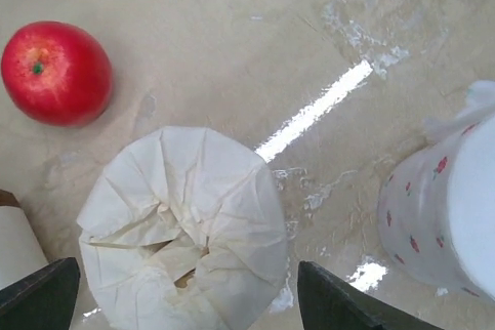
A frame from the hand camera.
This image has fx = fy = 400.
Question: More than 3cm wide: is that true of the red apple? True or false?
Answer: True.

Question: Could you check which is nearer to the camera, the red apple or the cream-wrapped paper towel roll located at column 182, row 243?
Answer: The cream-wrapped paper towel roll.

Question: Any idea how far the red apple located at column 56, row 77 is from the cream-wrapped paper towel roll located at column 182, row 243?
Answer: 15.5cm.

